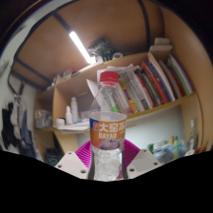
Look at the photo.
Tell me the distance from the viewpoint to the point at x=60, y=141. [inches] Its depth is about 19.9 in.
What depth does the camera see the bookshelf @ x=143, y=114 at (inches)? The camera is 14.2 in from the bookshelf @ x=143, y=114.
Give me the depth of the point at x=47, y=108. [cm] Around 83.0 cm.
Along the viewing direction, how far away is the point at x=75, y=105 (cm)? Depth: 64.6 cm.
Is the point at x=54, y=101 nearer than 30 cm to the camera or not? nope
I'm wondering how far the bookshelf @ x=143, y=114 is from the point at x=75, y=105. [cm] Roughly 51.3 cm in a straight line.
